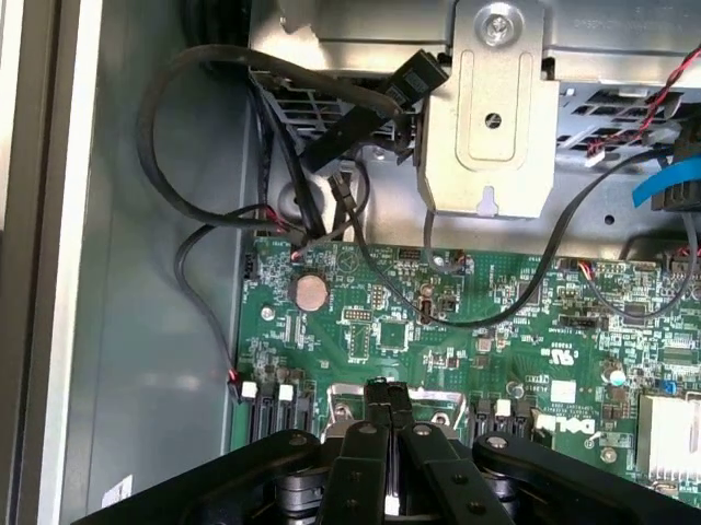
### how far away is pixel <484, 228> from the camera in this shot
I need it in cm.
25.7cm

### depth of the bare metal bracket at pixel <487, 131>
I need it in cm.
16.3cm

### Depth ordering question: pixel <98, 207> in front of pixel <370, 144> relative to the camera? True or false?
true

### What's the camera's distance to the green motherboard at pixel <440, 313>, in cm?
24.4cm

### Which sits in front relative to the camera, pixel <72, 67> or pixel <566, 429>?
pixel <72, 67>

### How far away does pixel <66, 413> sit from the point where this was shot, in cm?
10.1cm

